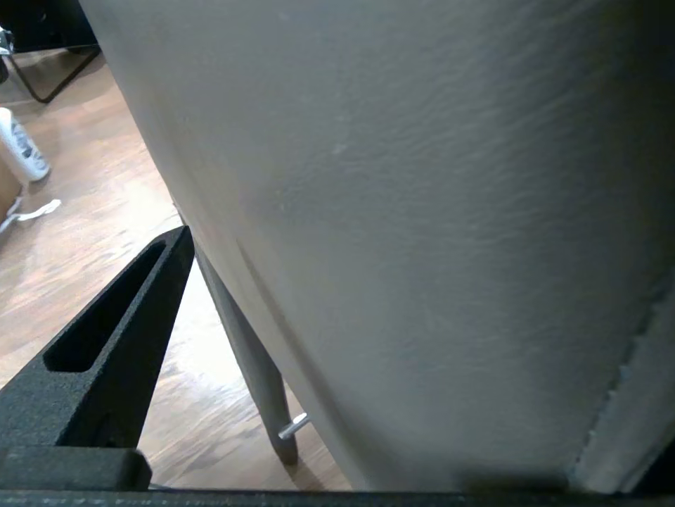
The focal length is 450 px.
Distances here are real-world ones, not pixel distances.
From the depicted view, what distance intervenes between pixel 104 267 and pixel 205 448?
60.9cm

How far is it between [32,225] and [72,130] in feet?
1.966

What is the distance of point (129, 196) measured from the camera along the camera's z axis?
1396 millimetres

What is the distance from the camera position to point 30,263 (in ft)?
4.178

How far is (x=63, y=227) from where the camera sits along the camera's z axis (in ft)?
4.467

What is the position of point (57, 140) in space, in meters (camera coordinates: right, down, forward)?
(-1.122, -0.452, 1.791)

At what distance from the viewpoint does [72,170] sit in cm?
159.5

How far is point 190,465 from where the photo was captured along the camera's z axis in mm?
817

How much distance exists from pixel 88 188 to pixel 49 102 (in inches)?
37.90

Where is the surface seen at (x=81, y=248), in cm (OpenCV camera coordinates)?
(-72.4, -1.3, 127.0)

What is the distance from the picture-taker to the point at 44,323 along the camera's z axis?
1.090 metres

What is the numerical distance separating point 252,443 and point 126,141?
1290 mm

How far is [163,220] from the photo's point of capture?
49.64 inches

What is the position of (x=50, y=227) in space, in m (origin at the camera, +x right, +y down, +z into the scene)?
(-0.884, -0.079, 1.376)

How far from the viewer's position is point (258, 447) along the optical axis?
0.804m

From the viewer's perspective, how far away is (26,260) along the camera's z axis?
1282mm
